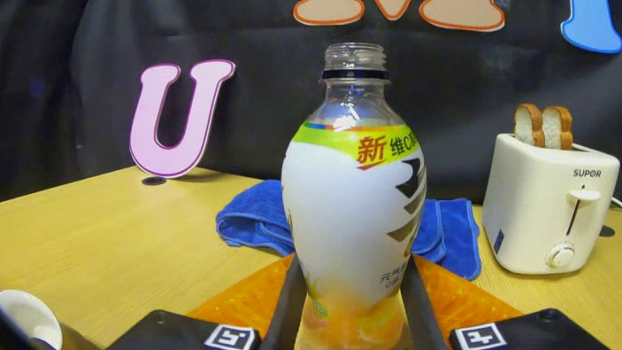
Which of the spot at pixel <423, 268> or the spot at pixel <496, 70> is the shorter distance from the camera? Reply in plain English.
Of the two, the spot at pixel <423, 268> and the spot at pixel <496, 70>, the one nearest the camera is the spot at pixel <423, 268>.
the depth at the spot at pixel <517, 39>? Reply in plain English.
The spot at pixel <517, 39> lies at roughly 11.7 in from the camera.
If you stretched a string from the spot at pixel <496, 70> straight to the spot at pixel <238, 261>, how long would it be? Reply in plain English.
The estimated distance from the spot at pixel <238, 261> to the spot at pixel <496, 70> is 18.0 in.
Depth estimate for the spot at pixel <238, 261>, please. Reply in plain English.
The camera is separated from the spot at pixel <238, 261> by 11.6 in.
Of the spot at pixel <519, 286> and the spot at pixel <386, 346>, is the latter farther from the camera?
nope
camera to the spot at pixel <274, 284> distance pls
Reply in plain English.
The range from the camera to the spot at pixel <274, 284> is 4.4 in.
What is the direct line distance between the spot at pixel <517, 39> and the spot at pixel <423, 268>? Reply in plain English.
The vector from the spot at pixel <517, 39> to the spot at pixel <423, 268> has a length of 16.4 in.
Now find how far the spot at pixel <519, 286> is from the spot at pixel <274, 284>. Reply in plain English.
The distance of the spot at pixel <274, 284> from the spot at pixel <519, 286> is about 10.2 in.
